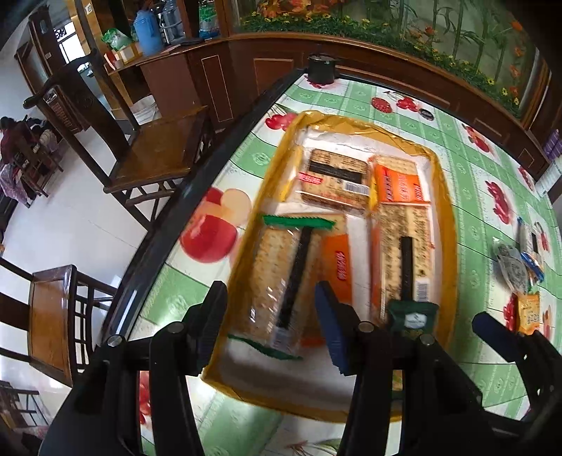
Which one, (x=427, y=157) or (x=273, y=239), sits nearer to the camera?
(x=273, y=239)

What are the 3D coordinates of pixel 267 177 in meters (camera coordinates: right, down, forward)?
(-0.003, -0.046, 0.184)

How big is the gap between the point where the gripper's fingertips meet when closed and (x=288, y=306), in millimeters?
23

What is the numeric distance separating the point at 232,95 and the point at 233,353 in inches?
54.94

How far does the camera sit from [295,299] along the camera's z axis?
14.2 cm

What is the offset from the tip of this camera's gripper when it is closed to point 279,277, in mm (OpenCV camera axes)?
(6, -1, 20)

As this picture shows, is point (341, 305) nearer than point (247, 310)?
Yes

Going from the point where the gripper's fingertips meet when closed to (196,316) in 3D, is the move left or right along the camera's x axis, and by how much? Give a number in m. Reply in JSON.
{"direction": "left", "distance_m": 0.031}

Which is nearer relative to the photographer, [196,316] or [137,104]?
[196,316]

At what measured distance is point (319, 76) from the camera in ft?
1.165

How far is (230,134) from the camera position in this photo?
0.276 meters

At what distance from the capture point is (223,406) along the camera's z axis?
0.138 metres

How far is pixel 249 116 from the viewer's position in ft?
0.961

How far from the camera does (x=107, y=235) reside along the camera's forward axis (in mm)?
1121

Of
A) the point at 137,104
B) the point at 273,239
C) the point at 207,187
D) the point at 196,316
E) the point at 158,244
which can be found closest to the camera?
the point at 196,316

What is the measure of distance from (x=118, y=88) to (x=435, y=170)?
6.769 ft

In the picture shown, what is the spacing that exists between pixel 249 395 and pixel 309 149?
241 millimetres

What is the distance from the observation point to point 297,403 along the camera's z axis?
13.5 cm

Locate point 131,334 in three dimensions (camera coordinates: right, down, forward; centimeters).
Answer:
(-13.8, 10.3, 16.4)

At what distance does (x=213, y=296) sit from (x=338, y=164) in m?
0.188

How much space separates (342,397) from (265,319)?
0.102 m

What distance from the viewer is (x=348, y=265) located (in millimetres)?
170

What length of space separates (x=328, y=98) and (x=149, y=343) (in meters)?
0.421

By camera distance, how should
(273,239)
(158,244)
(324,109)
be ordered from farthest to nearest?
(324,109) → (158,244) → (273,239)

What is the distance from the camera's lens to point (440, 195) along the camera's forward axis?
0.188 meters

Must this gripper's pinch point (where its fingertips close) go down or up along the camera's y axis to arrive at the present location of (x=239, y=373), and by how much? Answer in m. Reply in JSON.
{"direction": "down", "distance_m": 0.084}

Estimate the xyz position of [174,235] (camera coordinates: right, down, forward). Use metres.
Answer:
(-0.097, 0.005, 0.203)
